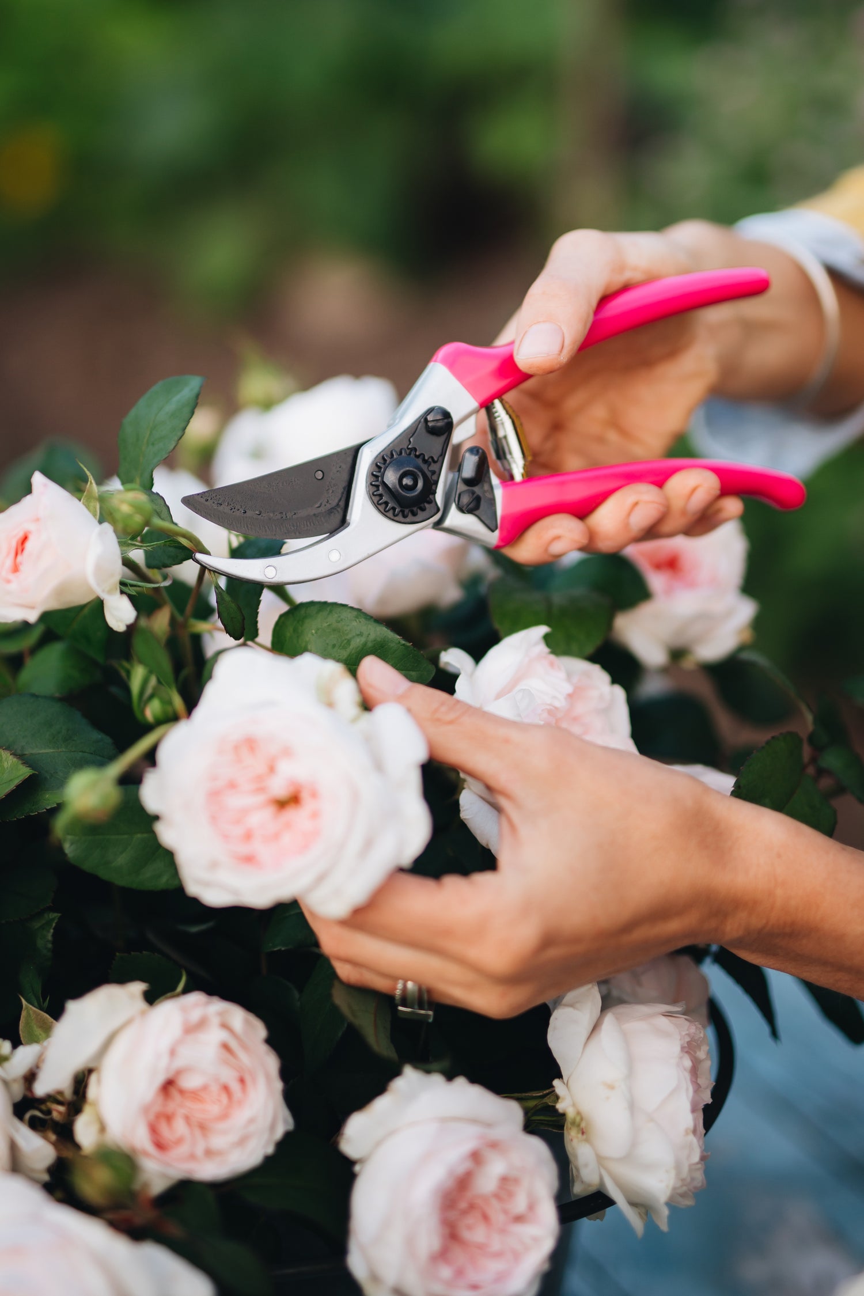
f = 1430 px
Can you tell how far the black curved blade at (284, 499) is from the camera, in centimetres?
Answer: 47.4
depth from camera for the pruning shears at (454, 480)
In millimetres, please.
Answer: 495
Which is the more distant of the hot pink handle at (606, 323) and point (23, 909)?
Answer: hot pink handle at (606, 323)
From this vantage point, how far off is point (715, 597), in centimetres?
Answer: 52.1
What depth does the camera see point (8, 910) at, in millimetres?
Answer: 411
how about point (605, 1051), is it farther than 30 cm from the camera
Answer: yes
